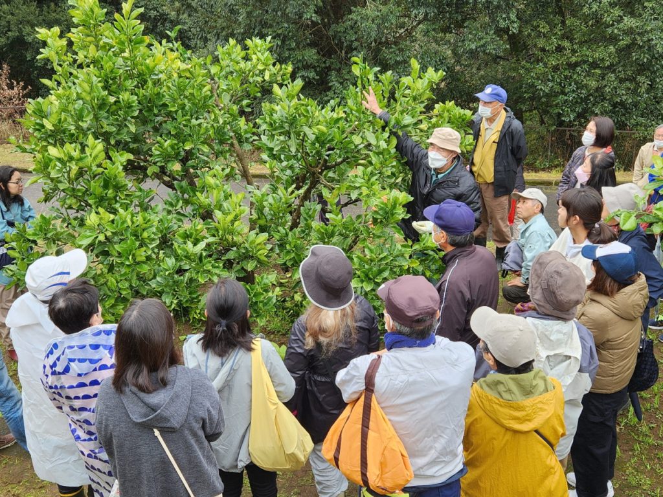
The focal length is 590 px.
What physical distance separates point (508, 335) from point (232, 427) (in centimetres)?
136

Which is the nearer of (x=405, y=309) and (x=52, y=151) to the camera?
(x=405, y=309)

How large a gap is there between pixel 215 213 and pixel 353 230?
918 mm

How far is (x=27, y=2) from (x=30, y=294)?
63.1 ft

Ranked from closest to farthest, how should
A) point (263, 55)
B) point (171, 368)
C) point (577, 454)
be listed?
point (171, 368)
point (577, 454)
point (263, 55)

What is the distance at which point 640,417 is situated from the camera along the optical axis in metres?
3.77

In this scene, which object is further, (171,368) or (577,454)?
(577,454)

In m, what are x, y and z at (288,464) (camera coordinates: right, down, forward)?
(-0.21, 1.06, 2.88)

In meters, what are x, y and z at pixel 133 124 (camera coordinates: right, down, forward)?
(-1.49, -0.93, 4.43)

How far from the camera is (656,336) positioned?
5.66 metres

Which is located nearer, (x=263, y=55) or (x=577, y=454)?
(x=577, y=454)

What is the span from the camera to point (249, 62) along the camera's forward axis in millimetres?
5039

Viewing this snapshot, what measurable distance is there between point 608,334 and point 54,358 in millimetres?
2844

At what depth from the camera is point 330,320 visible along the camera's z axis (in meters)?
2.89

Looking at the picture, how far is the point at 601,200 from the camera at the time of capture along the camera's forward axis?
12.5ft

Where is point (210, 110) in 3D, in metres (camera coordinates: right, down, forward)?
(-0.99, -1.12, 4.82)

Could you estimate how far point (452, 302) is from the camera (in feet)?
11.6

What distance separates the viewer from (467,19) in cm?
1290

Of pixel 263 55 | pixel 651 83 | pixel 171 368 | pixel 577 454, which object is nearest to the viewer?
pixel 171 368

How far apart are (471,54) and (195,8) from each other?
6.78 metres

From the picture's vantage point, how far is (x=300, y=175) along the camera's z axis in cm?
475

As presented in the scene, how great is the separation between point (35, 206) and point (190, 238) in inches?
315

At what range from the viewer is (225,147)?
16.1 feet
